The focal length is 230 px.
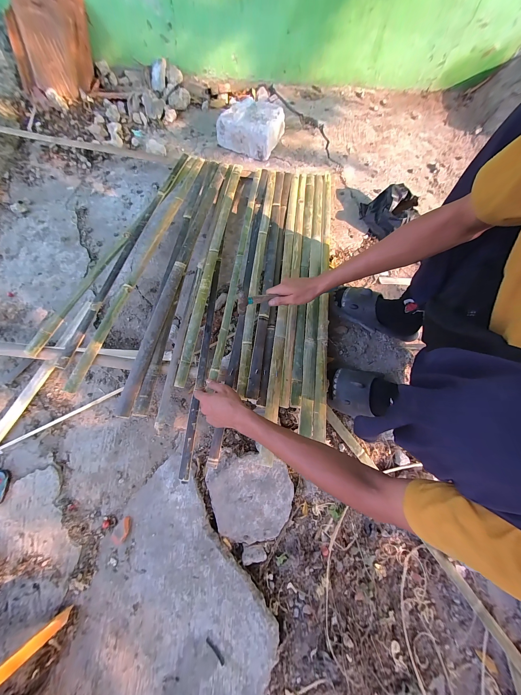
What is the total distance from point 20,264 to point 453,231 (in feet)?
4.121

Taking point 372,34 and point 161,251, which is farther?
point 372,34

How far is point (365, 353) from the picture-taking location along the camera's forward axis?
69.8 centimetres

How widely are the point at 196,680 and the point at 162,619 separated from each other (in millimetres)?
117

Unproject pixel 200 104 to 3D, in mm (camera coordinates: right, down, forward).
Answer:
(-282, -1152, 1070)

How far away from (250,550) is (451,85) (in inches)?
78.05

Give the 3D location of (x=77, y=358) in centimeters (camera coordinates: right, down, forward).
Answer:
(-48.6, 2.9, 59.9)

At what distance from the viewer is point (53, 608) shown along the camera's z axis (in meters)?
0.510

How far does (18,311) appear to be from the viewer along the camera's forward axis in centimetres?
73.7

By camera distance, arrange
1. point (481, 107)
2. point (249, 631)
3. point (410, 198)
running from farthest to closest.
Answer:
point (481, 107) > point (410, 198) > point (249, 631)

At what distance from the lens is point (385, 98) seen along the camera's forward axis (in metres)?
1.067

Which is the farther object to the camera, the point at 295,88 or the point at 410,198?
the point at 295,88

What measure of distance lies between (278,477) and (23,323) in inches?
36.07

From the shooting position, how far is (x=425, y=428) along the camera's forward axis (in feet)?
0.734

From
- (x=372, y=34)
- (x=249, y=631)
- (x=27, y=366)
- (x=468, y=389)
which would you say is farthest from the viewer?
(x=372, y=34)

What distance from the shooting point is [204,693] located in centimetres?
42.7

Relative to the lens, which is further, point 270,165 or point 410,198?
point 270,165

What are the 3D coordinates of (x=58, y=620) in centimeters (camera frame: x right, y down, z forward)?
(-43.2, 58.4, 48.2)

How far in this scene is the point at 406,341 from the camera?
72.8cm

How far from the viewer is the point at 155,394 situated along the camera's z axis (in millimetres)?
660

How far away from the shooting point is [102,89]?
1.061 meters

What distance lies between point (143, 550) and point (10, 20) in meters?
1.955

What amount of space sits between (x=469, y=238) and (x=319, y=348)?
1.219 ft
